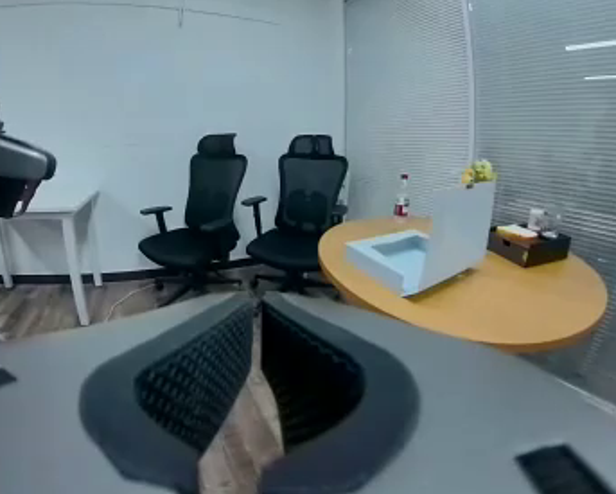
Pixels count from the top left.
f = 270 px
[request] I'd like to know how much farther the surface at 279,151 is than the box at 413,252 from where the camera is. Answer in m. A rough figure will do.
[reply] 1.2m
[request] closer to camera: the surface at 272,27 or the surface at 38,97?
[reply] the surface at 38,97
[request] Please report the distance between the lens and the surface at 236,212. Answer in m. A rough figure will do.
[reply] 2.2m
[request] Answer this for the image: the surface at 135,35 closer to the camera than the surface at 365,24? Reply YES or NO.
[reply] YES
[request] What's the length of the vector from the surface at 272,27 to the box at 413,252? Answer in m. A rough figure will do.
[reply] 2.1m
